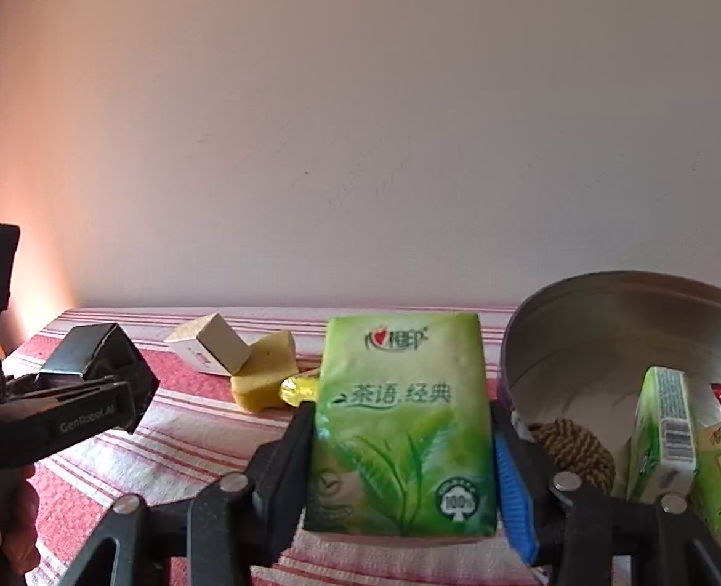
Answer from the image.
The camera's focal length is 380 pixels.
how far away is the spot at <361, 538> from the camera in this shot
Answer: approx. 0.087 m
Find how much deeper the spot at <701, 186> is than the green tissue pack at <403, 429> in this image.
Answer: approx. 0.152 m
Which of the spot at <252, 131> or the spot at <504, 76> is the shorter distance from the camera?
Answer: the spot at <504, 76>
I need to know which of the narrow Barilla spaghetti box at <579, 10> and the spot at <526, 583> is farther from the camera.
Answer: not in this picture
